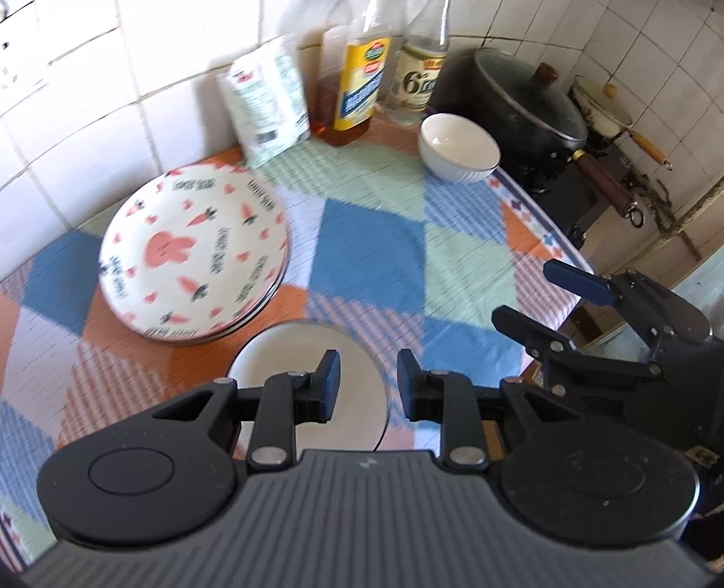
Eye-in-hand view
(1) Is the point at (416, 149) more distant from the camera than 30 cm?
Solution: Yes.
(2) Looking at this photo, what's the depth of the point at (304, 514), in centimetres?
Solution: Approximately 4.5 cm.
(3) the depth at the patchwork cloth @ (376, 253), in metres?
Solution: Approximately 0.385 m.
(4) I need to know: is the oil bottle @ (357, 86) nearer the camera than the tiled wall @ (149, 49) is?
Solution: No.
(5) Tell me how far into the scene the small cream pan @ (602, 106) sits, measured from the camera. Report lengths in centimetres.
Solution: Approximately 61.9 cm.
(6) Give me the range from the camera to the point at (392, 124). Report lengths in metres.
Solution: Approximately 0.498 m.
